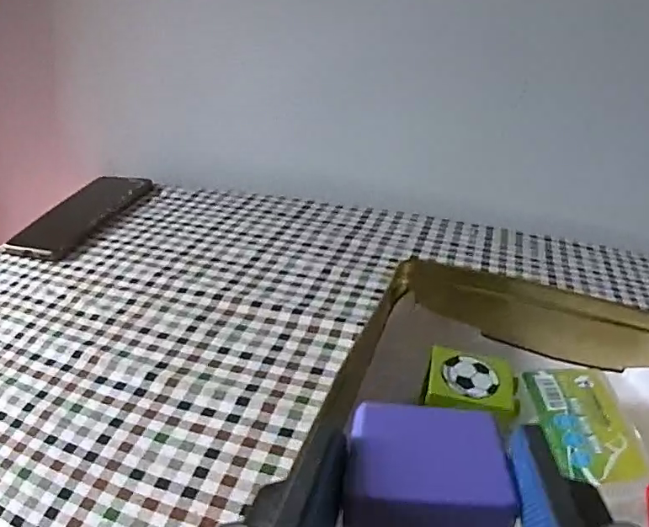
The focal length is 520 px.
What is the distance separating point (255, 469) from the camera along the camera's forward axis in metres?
0.215

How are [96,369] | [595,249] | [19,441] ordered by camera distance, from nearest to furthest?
[19,441]
[96,369]
[595,249]

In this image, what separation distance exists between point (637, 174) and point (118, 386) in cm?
45.4

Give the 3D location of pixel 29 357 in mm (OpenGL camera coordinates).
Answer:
(-183, -51, -274)

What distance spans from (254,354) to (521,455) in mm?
204

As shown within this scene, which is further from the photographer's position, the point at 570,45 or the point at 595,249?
the point at 595,249

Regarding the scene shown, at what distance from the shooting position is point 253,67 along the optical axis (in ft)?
1.525

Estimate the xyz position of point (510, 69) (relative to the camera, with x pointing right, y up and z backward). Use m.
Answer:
(0.154, 0.173, -0.405)

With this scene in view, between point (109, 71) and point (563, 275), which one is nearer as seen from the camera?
point (563, 275)

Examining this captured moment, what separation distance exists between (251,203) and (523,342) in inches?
11.41

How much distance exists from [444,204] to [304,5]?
231mm

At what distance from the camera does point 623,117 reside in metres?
0.393

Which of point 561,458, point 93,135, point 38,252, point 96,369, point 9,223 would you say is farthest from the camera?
point 9,223

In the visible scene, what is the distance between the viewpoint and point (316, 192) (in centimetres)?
50.7

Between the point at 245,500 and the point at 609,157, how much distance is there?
413 millimetres

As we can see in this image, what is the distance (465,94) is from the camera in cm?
42.7

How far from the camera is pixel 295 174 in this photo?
19.84 inches

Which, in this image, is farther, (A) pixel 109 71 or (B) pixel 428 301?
(A) pixel 109 71

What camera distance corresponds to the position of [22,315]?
310 millimetres

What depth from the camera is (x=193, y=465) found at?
0.215 metres

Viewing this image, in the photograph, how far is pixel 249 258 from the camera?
383 millimetres

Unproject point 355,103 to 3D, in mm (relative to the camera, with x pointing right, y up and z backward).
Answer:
(25, 147, -457)

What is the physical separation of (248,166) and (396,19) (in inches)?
7.96
